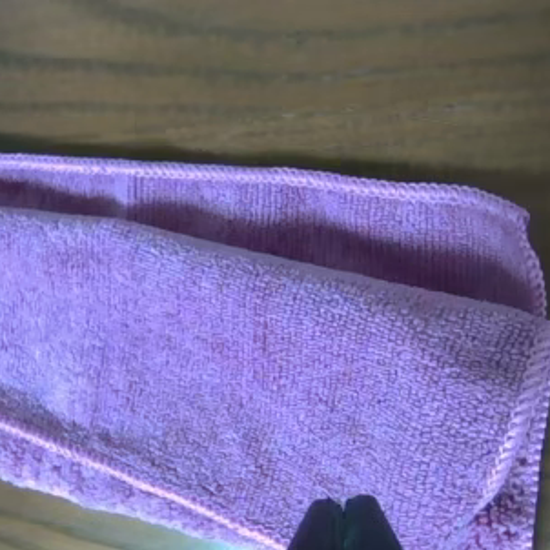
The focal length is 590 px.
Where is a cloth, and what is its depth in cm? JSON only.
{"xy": [201, 345], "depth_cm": 17.4}
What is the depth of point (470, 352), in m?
0.146
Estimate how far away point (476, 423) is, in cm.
14.6
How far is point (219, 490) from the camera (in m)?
0.179
